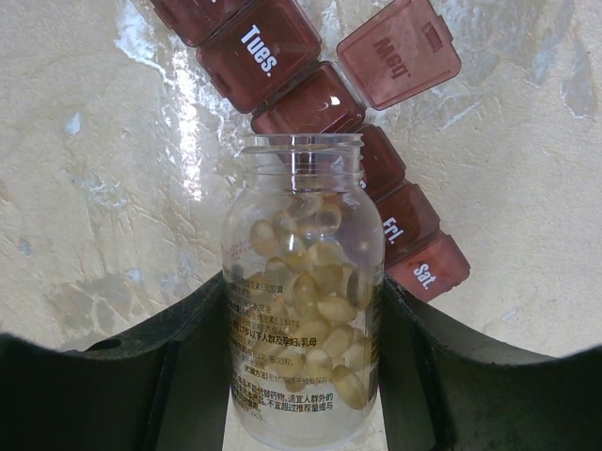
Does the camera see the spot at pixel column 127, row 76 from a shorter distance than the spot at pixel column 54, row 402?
nope

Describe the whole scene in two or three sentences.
A clear jar of yellowish capsules with printed Chinese text sits between two black gripper fingers. Behind it, a dark red weekly pill organizer lies diagonally on a pale, mottled surface. One of the organizer's lids is open.

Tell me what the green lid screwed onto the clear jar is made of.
The clear jar has no lid on it; its threaded mouth is bare.

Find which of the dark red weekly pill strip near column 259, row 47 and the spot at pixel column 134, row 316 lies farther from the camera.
spot at pixel column 134, row 316

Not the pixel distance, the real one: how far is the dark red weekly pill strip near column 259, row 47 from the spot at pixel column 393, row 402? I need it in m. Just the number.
0.123

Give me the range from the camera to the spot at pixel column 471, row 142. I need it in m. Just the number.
0.166

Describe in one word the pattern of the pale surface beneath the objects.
Mottled

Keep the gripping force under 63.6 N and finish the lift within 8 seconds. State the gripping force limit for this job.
63.6 N

